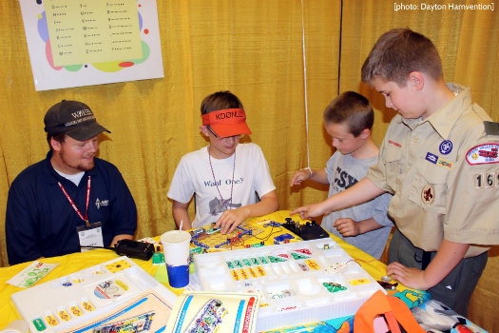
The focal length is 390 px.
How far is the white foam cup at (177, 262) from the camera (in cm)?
137.7
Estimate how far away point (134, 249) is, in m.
1.651
